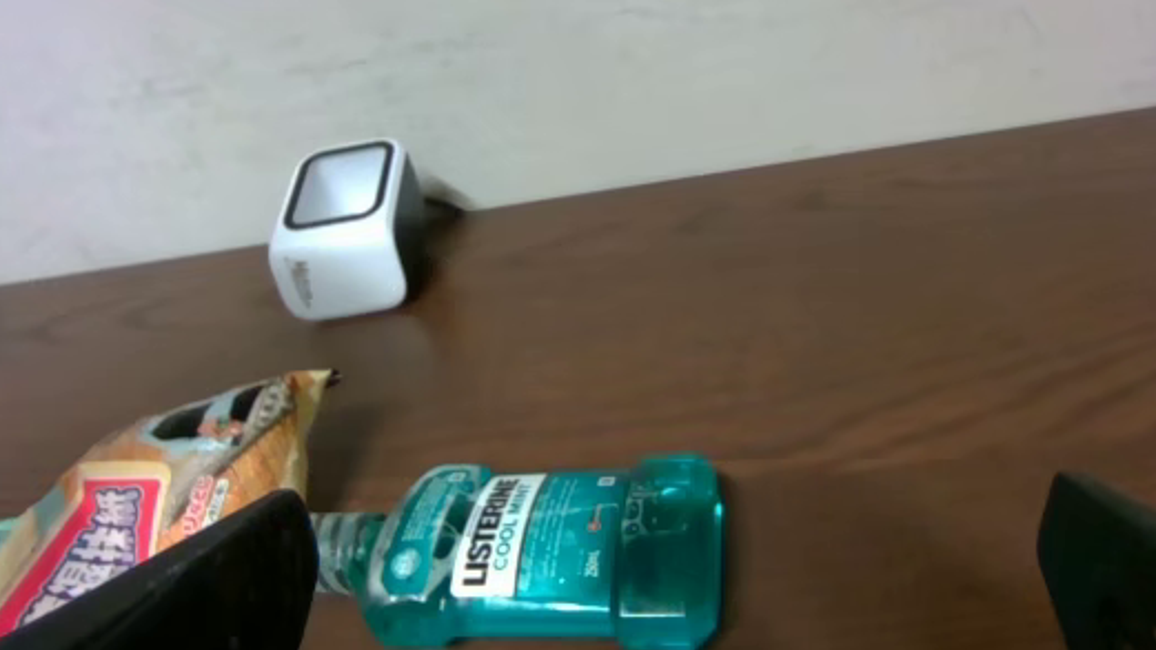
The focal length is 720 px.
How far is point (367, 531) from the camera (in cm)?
27.8
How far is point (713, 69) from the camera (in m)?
0.555
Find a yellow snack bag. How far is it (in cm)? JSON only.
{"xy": [211, 453], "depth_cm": 29.9}
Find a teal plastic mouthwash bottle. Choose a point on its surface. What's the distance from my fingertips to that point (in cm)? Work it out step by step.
Where the fingertips would meet: pixel (660, 551), depth ≈ 9.5 cm
Teal plastic mouthwash bottle: pixel (575, 553), depth ≈ 25.1 cm
Forward = object depth − fingertip depth = 25.1 − 9.5 = 15.6 cm
Right of the fingertips ≈ -3.0 cm
Down from the fingertips ≈ 5.8 cm
Distance = √(forward² + right² + down²) = √(15.6² + (-3.0)² + 5.8²) = 16.9 cm
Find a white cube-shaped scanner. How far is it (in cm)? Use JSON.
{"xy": [349, 234], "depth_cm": 46.9}
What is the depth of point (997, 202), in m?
0.484
